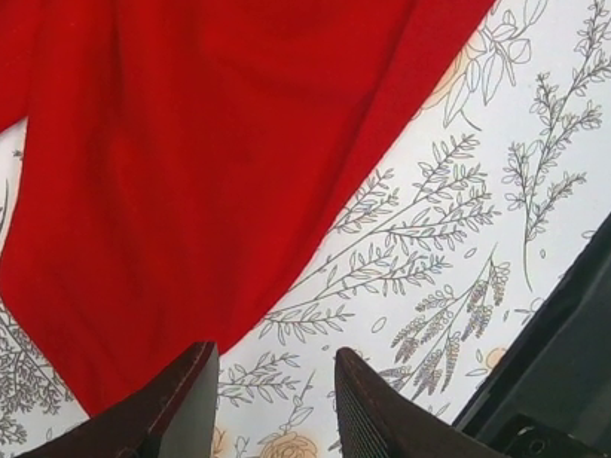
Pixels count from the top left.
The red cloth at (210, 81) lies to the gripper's left.
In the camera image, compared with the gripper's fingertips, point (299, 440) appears lower.
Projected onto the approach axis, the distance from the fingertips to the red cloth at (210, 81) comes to 9 centimetres.
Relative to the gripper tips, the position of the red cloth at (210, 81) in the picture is higher.
